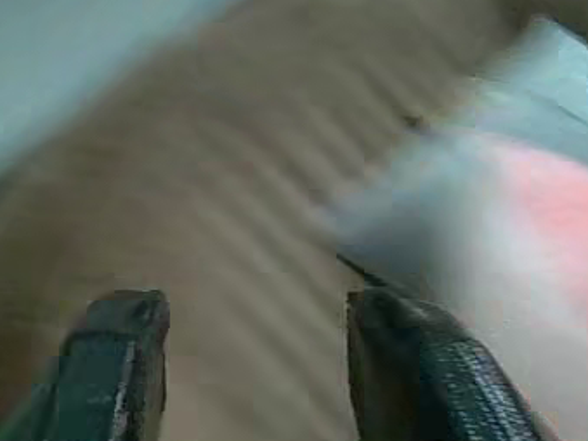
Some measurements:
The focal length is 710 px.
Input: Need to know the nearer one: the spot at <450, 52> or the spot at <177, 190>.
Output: the spot at <177, 190>
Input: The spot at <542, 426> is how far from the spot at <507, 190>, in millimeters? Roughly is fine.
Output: 391 millimeters
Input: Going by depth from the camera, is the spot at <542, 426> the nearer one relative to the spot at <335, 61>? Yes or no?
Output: yes
